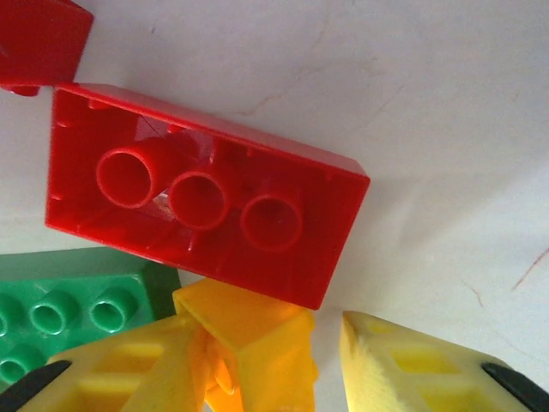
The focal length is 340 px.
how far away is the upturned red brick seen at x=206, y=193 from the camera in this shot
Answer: roughly 7.5 centimeters
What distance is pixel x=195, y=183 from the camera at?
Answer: roughly 7.4 centimeters
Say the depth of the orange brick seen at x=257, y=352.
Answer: roughly 7.5 centimeters
